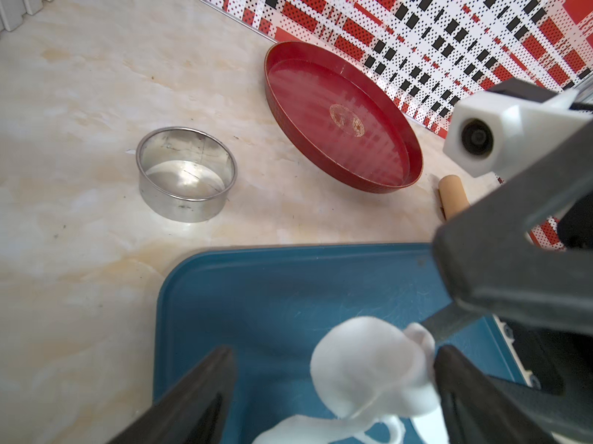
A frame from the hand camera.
Projected onto the approach axis, the distance from the fingertips to the blue tray at [262, 301] comes to 89mm.
For alignment with the blue tray at [262, 301], the direction of travel is left.
